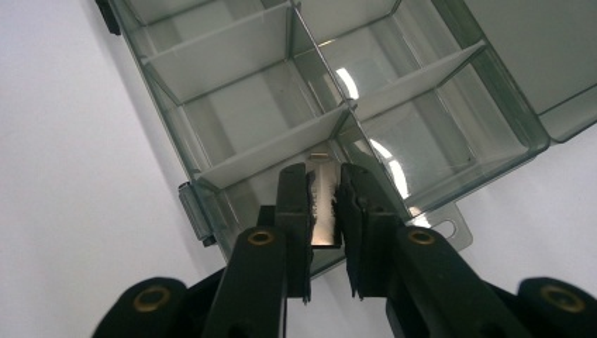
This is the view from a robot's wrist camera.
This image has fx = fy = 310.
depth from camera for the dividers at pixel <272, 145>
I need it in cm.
11.2 centimeters from the camera.
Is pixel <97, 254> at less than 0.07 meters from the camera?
No.
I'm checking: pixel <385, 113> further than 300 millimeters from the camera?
No.
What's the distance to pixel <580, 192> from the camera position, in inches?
Depth: 6.2 inches.
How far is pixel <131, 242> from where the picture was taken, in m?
About 0.140 meters from the camera.
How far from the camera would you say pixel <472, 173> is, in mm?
It's 152 millimeters away.
